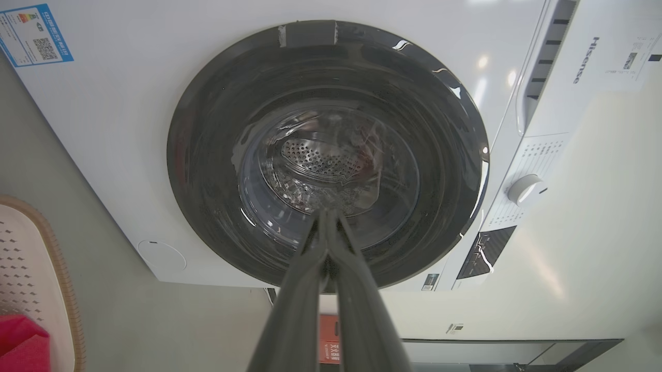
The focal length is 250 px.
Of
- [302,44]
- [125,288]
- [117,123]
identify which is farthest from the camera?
[125,288]

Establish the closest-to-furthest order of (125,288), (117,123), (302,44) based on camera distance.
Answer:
(302,44), (117,123), (125,288)

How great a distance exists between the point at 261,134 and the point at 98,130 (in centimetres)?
24.9

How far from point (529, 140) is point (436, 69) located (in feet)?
0.57

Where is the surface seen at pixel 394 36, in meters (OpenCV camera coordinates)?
(0.069, -0.146, 0.254)

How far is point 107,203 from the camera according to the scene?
1.536 ft

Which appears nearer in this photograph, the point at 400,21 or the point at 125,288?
the point at 400,21

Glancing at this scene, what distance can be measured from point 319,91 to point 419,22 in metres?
0.13

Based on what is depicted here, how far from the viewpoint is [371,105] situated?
0.32 meters

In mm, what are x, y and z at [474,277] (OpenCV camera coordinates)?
(326, 219, 548)

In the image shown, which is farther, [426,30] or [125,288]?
[125,288]

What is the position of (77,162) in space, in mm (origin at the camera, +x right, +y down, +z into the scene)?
(-424, -28, 412)

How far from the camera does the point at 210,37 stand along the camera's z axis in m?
0.28

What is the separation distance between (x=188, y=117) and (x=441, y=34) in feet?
1.02

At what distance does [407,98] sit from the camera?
0.29m

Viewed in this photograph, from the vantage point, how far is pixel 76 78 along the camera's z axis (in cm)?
31.9

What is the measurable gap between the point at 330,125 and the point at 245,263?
0.31 metres

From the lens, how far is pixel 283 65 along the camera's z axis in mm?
277

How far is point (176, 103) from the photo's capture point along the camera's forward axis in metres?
0.33

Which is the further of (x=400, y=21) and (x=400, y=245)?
(x=400, y=245)

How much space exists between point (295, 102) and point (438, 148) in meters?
0.20

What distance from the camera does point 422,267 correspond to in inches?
17.83

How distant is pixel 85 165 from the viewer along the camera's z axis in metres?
0.41
